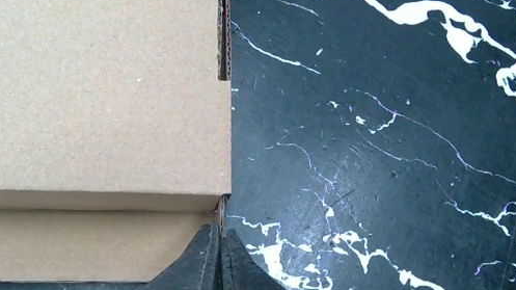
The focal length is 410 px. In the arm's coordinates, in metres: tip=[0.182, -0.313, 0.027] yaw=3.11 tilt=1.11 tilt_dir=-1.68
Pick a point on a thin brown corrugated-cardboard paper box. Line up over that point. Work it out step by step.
Thin brown corrugated-cardboard paper box: pixel (61, 87)
Going straight down, the gripper lands at: (214, 242)
Error right in the picture ≈ -0.055 m
Error up in the picture ≈ 0.046 m
Picture right, in the arm's axes = (cos(yaw), sin(yaw)) = (cos(3.11), sin(3.11)) = (-1.000, 0.032)
Picture up, in the arm's axes = (-sin(yaw), cos(yaw)) = (-0.032, -1.000)
Move = error right × picture right + error up × picture up = -0.055 × (-1.000, 0.032) + 0.046 × (-0.032, -1.000) = (0.054, -0.048) m
Target = tip + move = (0.182, -0.313) + (0.054, -0.048) = (0.236, -0.361) m
Length of the move = √(0.054² + (-0.048)²) = 0.072 m
Lined up before moving (within 0.02 m)? 0.072 ≥ 0.02, so no
